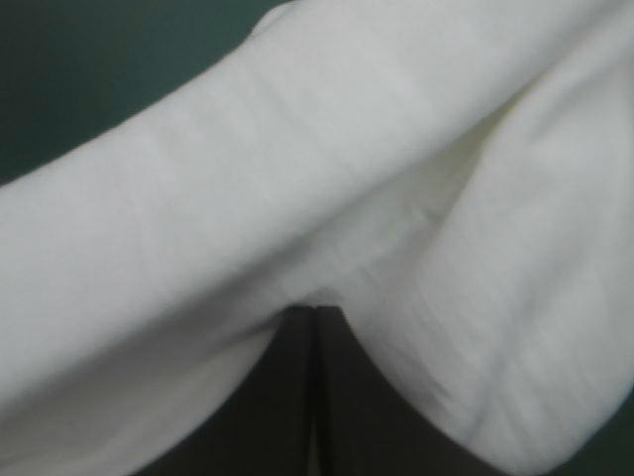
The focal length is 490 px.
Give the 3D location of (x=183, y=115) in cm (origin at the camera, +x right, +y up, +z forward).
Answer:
(-2.9, 2.2, 11.1)

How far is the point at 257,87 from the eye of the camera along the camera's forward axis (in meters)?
0.112

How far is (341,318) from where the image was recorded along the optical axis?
0.108m

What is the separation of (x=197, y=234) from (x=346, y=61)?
0.167ft

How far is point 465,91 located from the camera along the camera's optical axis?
0.366 ft

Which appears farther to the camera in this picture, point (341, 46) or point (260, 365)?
point (341, 46)

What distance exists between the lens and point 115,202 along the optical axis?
0.349 ft

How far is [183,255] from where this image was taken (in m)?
0.106

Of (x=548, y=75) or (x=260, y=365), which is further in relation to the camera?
(x=548, y=75)

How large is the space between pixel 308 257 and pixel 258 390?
4.3cm

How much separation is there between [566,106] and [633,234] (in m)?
0.036

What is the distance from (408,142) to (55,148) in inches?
3.42

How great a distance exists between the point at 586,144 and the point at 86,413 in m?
0.136

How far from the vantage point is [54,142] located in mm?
123

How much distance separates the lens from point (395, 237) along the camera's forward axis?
12.2 centimetres

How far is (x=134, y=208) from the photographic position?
0.106 m

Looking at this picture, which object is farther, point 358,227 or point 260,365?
point 358,227

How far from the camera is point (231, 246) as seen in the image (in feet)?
0.350

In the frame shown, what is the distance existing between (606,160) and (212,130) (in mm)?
95

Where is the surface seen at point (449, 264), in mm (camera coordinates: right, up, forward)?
(33, -12, 120)

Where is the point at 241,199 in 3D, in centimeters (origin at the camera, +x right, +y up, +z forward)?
(-1.6, 0.3, 10.7)
